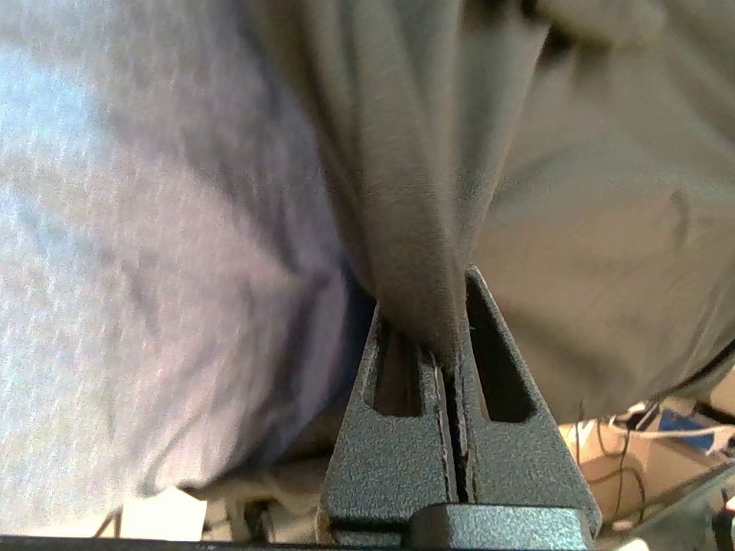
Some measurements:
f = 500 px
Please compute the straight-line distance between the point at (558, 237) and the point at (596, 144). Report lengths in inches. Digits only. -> 2
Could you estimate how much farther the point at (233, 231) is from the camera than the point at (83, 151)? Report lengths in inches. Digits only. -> 1
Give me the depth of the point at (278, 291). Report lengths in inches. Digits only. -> 8
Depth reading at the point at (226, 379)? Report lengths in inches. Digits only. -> 8
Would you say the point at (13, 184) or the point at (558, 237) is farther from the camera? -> point at (558, 237)
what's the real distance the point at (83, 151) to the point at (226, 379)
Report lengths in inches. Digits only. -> 4
